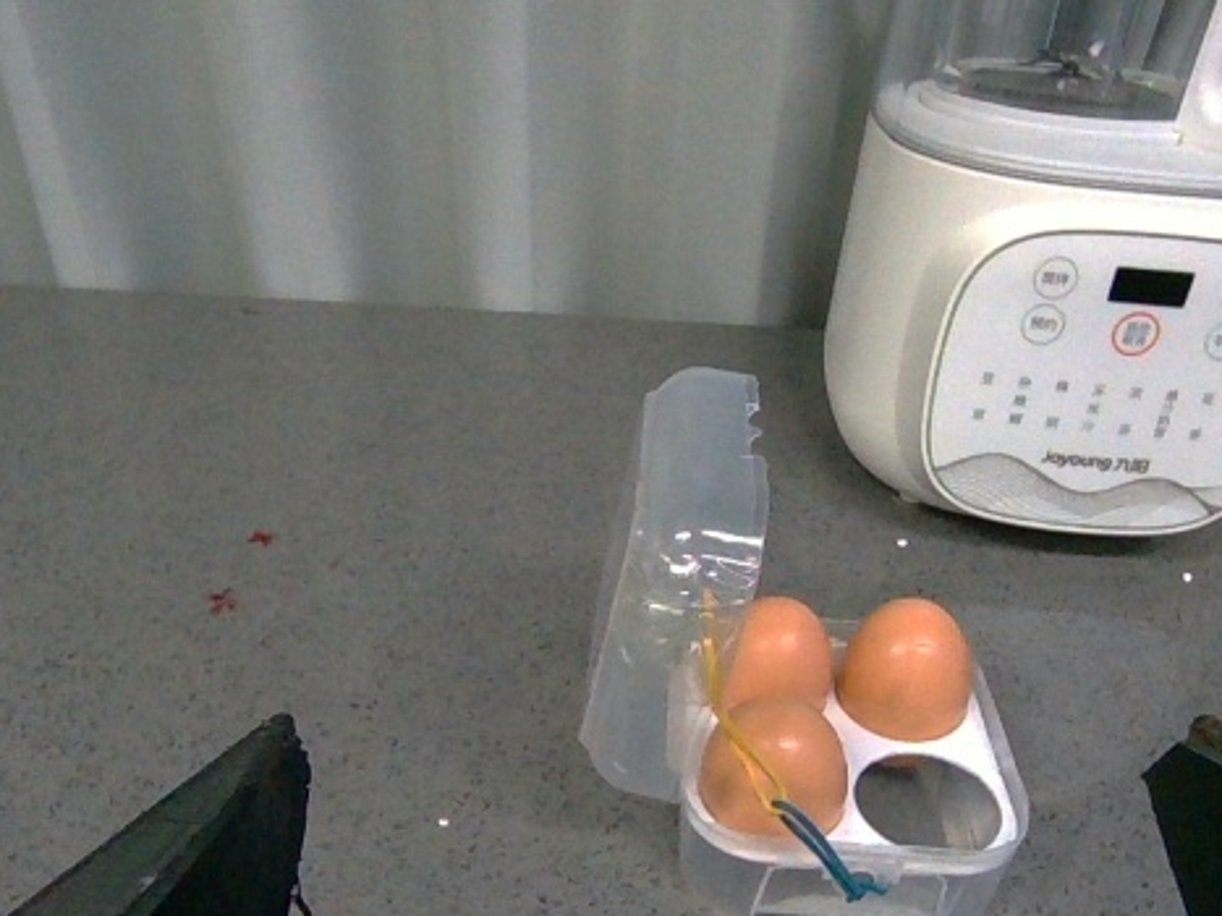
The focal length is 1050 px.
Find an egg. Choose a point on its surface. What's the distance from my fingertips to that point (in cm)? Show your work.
Where the fingertips would meet: at (729, 756), depth ≈ 10.2 cm
Egg: at (909, 666), depth ≈ 31.7 cm
Forward = object depth − fingertip depth = 31.7 − 10.2 = 21.5 cm
Right of the fingertips ≈ 7.3 cm
Down from the fingertips ≈ 1.8 cm
Straight-line distance = √(forward² + right² + down²) = √(21.5² + 7.3² + 1.8²) = 22.8 cm
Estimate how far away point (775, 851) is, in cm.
28.0
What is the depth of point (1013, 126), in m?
0.425
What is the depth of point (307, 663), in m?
0.391
